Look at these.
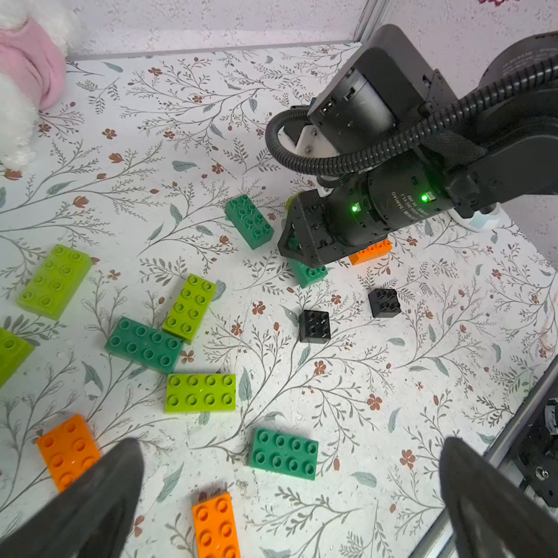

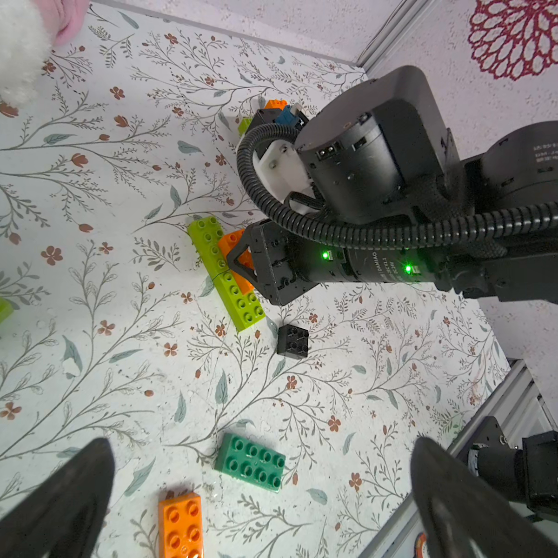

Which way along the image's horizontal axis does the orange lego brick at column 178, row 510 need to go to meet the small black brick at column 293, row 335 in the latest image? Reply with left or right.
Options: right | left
right
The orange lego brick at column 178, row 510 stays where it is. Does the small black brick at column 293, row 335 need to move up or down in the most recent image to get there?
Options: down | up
down
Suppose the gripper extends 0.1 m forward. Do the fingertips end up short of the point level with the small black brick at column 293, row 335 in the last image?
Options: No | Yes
Yes
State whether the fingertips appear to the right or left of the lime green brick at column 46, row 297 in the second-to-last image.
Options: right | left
right
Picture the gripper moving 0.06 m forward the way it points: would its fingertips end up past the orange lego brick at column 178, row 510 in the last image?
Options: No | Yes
No
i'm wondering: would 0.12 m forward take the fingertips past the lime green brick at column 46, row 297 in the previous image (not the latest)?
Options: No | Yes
No
